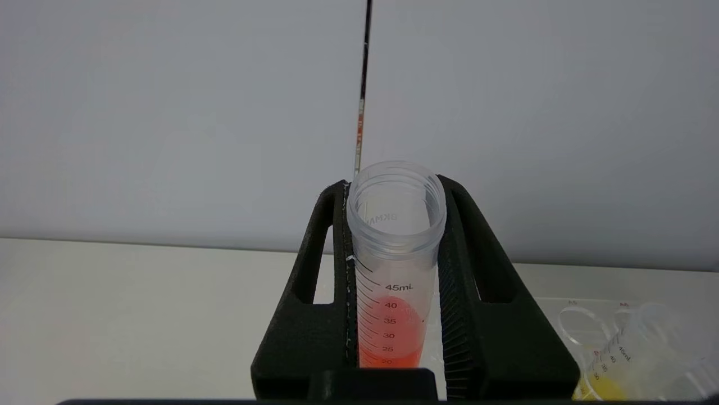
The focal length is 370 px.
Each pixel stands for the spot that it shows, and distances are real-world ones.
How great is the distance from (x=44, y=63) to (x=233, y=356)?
0.248 metres

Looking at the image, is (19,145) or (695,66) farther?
(19,145)

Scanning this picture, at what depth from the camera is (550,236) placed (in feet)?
1.201

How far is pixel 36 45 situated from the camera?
0.246 meters

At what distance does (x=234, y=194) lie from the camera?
1.078ft

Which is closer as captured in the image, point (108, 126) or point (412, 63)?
point (412, 63)

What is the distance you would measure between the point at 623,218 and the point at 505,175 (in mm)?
139

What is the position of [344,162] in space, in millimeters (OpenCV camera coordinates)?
(-15, -37, 309)

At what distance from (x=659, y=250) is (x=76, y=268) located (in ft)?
1.888

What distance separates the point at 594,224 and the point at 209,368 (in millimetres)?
367

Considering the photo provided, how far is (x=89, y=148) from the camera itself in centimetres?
29.7

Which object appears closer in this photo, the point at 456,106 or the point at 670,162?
the point at 456,106

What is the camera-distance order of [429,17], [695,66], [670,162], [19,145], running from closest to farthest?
1. [429,17]
2. [695,66]
3. [19,145]
4. [670,162]

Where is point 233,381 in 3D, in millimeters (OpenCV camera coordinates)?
(-92, 124, 260)

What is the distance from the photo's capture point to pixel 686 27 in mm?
249

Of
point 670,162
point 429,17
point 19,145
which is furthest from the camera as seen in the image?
point 670,162

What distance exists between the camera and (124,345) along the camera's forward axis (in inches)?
10.85

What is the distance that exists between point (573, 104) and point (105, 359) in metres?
0.401

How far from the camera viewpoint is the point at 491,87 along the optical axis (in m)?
0.272

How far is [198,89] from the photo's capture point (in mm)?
268

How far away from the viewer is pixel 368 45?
252 millimetres

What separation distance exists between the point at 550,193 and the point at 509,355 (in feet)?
0.997

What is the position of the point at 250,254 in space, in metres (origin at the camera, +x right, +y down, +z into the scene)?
(-0.109, 0.046, 0.355)
